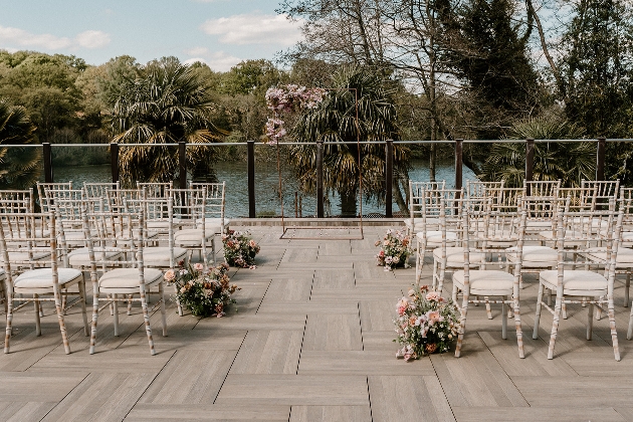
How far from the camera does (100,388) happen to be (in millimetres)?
2926

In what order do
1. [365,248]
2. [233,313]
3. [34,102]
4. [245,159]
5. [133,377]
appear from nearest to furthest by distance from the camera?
[133,377], [233,313], [365,248], [245,159], [34,102]

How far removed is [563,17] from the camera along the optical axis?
1391cm

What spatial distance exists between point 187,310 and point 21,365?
1263 mm

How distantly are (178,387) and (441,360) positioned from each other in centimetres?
149

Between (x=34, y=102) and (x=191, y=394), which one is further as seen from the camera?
(x=34, y=102)

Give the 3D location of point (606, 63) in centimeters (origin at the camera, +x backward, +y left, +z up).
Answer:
(-1327, -680, 345)

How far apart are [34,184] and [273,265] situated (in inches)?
182

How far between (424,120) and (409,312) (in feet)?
34.2

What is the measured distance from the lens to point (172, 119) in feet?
38.9

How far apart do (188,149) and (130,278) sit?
22.8 ft

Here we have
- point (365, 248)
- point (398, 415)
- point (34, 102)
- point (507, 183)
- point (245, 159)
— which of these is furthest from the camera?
point (34, 102)

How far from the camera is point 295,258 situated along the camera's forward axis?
19.6 ft

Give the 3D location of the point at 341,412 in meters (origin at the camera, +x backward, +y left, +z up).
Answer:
(-2.63, -0.11, -0.94)

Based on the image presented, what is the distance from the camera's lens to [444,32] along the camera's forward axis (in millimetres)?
13055

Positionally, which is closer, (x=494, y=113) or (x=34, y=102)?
(x=494, y=113)

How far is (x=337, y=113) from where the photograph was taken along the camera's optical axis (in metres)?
10.4

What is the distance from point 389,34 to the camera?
12.9 meters

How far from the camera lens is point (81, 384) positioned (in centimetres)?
297

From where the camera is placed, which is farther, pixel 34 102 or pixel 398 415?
pixel 34 102

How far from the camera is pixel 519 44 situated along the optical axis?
46.1 feet

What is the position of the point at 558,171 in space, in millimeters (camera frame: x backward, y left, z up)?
(-9617, -4108, 675)

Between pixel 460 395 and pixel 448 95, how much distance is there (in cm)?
1128
